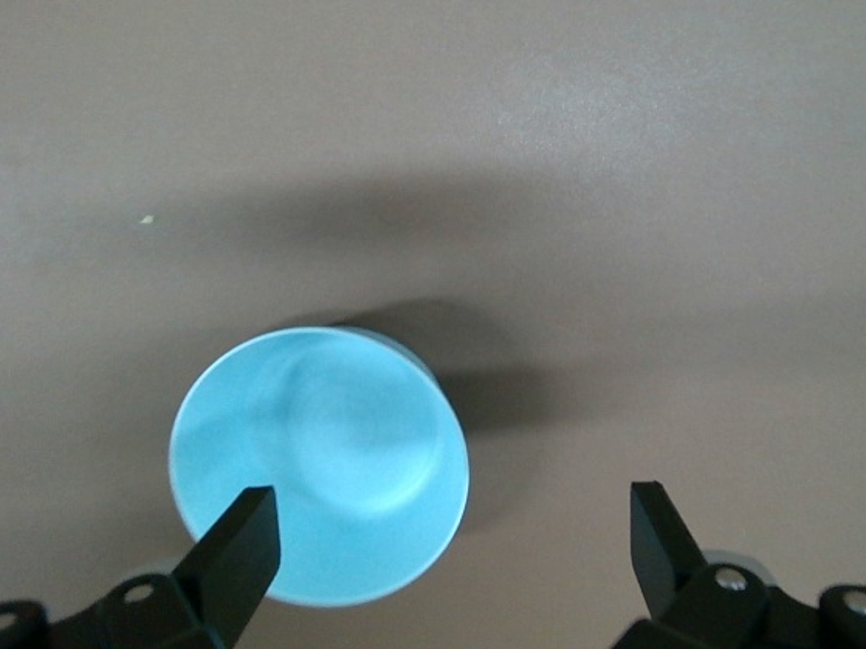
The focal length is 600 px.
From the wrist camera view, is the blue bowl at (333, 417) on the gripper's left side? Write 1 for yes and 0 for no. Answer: 1
